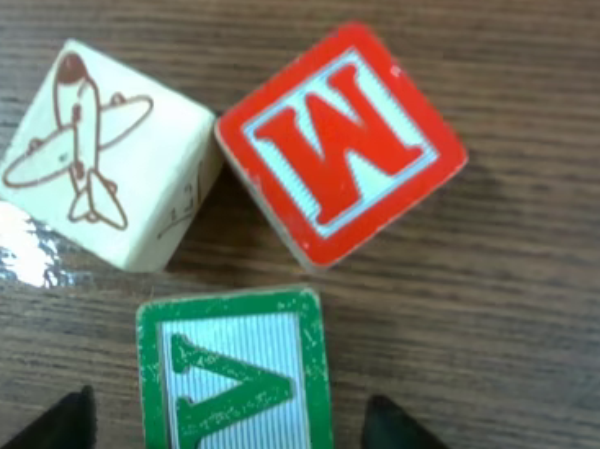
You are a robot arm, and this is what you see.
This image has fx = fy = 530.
### Turning the picture a quarter turn counterclockwise, is the green-edged block at (231, 346) then below or above the red-edged block at (337, 139)?
below

### Dragging a cursor across the photo from the right edge to the left edge, which would it pass first, the airplane block at (111, 162) or the green-edged block at (231, 346)?
the green-edged block

### If the wrist camera were rolled a half turn about its viewing axis before the shot, which side of the airplane block at (111, 162) would the red-edged block at (337, 139) appear on, left or right?
left

